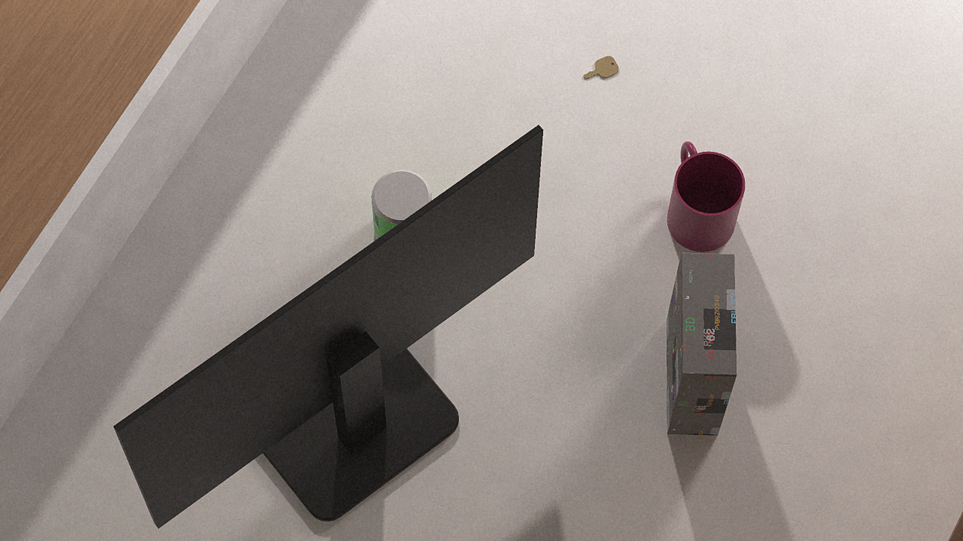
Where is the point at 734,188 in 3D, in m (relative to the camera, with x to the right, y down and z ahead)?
(0.316, -0.103, 2.890)

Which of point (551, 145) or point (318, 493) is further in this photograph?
point (551, 145)

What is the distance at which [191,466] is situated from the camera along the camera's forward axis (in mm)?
2547

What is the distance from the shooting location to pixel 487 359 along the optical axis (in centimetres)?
286.3

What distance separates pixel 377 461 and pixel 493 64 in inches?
22.36

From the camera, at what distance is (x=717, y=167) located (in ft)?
9.456

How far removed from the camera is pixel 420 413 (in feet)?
9.266

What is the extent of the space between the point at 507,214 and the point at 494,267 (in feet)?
0.429

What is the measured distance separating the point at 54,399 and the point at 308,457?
1.065 feet

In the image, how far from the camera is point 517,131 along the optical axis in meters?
2.987

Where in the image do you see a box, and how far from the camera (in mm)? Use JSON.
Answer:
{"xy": [701, 343], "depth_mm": 2646}

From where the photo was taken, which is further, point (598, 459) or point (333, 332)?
point (598, 459)

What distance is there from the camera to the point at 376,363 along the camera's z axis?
260.4 cm

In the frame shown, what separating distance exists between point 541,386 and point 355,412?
0.895 feet

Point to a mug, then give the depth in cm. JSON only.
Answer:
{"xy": [705, 199], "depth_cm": 294.6}

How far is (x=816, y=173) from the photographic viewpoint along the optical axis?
116.78 inches

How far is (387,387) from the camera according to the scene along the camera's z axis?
2.837 m

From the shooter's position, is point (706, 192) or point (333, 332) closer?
point (333, 332)

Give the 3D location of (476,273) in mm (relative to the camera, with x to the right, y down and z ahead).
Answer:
(-6, 4, 2682)
